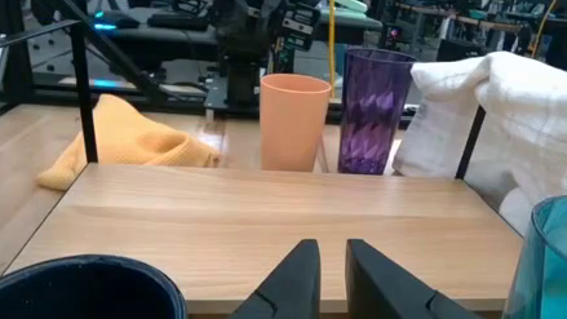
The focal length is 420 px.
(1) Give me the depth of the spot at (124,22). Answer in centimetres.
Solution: 112.0 centimetres
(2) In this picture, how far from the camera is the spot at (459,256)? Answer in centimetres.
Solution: 33.1 centimetres
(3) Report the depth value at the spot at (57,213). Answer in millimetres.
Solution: 332 millimetres
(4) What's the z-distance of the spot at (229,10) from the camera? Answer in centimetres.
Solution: 53.8 centimetres
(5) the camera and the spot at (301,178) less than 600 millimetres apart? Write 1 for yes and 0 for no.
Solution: 1
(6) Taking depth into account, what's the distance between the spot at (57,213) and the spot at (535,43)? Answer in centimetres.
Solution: 512.6 centimetres
